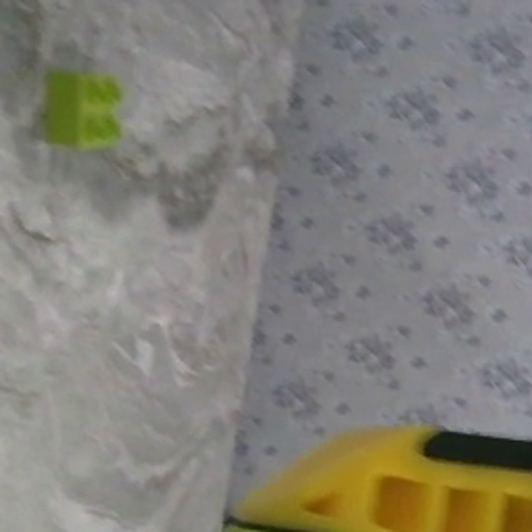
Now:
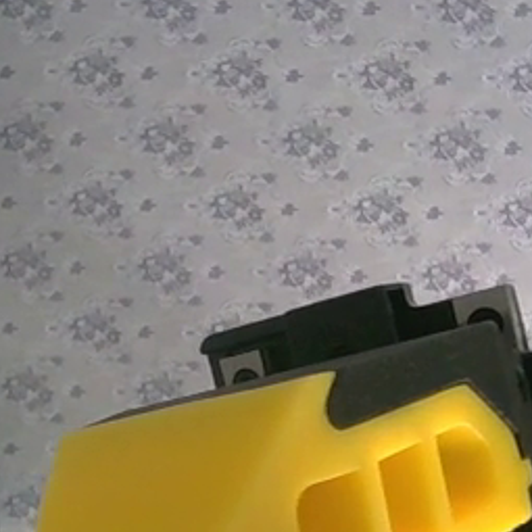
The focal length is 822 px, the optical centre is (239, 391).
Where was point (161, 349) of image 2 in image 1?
[432, 381]
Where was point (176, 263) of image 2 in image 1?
[460, 302]
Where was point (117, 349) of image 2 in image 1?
[389, 375]
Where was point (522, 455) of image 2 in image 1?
moved
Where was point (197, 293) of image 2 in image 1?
[476, 333]
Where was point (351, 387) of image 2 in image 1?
moved
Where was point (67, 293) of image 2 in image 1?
[350, 314]
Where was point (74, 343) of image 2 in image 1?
[347, 362]
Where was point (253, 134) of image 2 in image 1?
out of view
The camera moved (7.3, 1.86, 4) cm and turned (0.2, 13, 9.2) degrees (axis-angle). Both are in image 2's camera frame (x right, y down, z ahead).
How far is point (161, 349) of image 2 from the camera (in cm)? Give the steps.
Match in image 1: (432, 381)
Lens distortion: small
With the camera's turn undone = (432, 381) rotated by (-0.2, -13, -9.2) degrees = (239, 369)
Shift in x = 239 - 161 = 78 px
Pixels from centre = 239 - 239 = 0 px
Depth = (focal length * move right - pixels from centre * move ahead) / shift = (822 * 7.3 - 0 * 4) / 78 = (6000.6 - 0) / 78 = 6000.6 / 78 = 76.9 cm
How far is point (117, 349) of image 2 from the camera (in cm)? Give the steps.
Match in image 1: (389, 375)
Lens distortion: small
With the camera's turn undone = (389, 375) rotated by (-0.2, -13, -9.2) degrees = (197, 370)
Shift in x = 197 - 117 = 80 px
Pixels from centre = 197 - 239 = -42 px
Depth = (focal length * move right - pixels from centre * move ahead) / shift = (822 * 7.3 - (-42) * 4) / 80 = (6000.6 - (-168)) / 80 = 6168.6 / 80 = 77.1 cm
